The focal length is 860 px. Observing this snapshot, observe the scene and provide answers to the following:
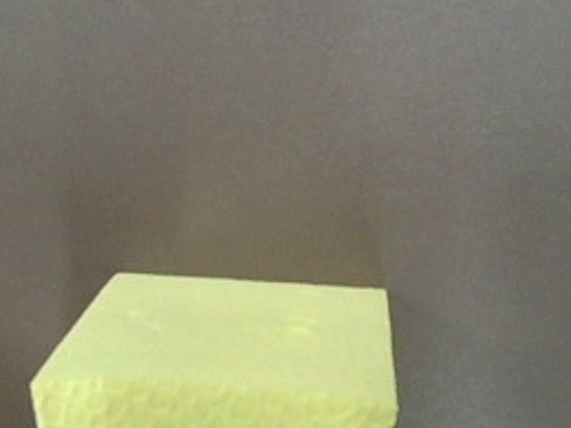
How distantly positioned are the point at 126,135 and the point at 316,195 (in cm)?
4.4

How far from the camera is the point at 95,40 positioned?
0.606ft

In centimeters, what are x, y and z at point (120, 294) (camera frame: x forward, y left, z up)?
(17.4, 3.4, -1.6)

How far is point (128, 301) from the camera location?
170mm

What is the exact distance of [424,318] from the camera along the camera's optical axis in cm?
19.2

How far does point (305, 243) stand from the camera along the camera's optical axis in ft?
0.624

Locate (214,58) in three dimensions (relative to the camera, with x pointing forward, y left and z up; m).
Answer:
(0.184, 0.015, 0.034)

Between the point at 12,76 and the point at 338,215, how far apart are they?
7.9 centimetres

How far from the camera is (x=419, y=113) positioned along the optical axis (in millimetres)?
183

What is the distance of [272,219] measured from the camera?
0.190 m

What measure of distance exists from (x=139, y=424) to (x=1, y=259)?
0.077 metres

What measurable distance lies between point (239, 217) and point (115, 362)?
58 millimetres

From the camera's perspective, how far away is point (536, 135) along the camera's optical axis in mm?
182

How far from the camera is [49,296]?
0.197 metres

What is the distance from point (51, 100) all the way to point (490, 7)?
0.319 feet

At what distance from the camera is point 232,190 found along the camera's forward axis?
18.9 cm

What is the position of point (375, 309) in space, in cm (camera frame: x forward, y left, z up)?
(17.7, -1.9, -2.0)

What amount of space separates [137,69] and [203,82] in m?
0.015
